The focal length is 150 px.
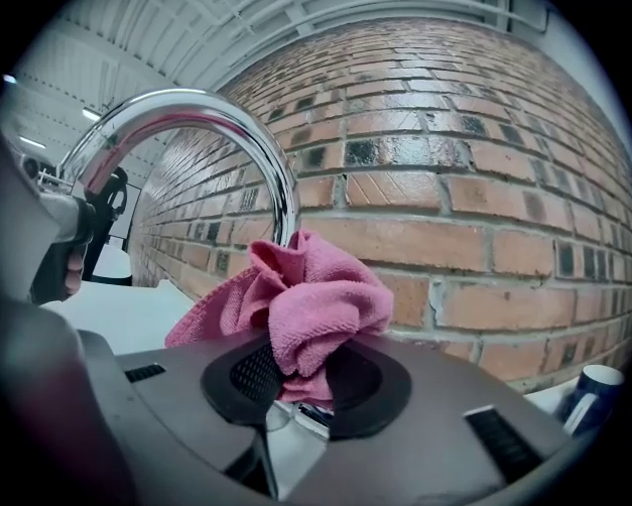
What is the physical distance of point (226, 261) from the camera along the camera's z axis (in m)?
0.258

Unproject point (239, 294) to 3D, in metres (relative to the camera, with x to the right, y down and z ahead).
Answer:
(-0.052, 0.028, 0.094)

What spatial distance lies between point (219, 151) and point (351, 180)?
17.50 inches

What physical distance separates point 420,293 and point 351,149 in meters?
0.208

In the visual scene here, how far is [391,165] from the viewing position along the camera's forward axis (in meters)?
0.167

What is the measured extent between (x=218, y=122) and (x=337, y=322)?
0.128m

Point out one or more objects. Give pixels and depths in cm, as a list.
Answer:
- pink cloth (320, 295): 7.8 cm

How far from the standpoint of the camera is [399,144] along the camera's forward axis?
0.166 m

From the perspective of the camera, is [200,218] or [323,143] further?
[200,218]

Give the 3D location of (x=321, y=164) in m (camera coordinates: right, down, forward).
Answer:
(0.008, -0.132, 0.209)

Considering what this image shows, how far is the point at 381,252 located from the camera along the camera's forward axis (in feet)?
0.525

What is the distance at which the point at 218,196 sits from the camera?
31.0 cm

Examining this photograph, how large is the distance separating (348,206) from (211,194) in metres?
0.354

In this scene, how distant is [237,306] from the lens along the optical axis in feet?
0.303

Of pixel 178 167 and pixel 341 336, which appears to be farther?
pixel 178 167

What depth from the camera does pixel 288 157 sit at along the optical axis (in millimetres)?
237

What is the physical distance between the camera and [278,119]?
10.82 inches

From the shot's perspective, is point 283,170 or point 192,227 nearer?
point 283,170
